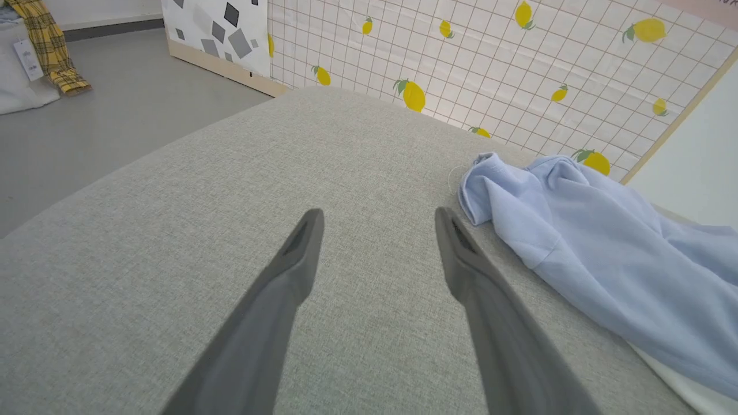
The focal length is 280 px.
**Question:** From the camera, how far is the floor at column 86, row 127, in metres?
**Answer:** Around 0.811 m.

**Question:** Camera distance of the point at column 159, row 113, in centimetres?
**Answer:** 92.2 cm or so.

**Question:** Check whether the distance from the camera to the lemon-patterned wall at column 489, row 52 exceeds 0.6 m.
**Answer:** Yes

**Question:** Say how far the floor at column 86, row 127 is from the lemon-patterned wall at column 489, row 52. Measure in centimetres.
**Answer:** Around 120.4 cm.

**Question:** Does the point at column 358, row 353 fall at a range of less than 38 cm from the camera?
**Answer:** Yes

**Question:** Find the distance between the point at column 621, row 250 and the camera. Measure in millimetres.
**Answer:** The point at column 621, row 250 sits about 210 mm away.

